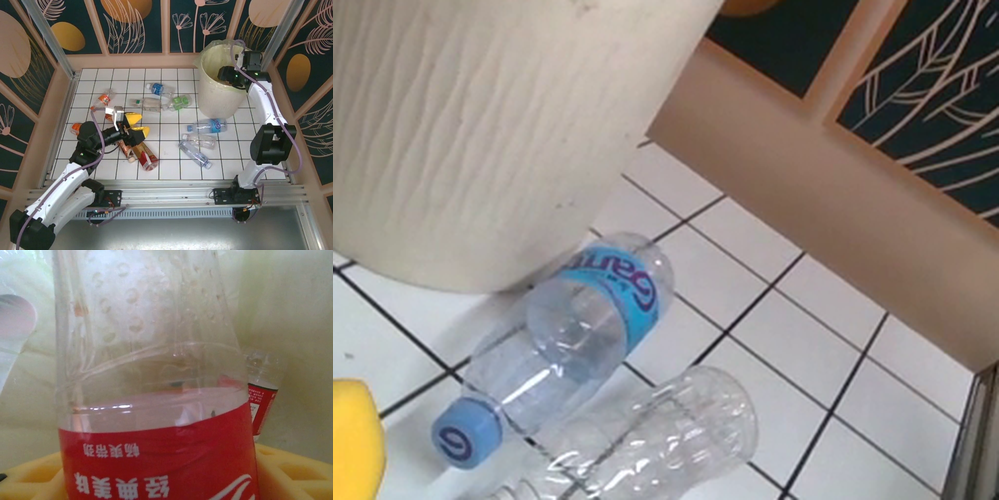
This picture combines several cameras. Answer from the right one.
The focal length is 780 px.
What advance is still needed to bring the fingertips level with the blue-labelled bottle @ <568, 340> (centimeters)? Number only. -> 28.1
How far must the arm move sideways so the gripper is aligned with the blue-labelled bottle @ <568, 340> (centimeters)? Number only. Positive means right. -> -10.9
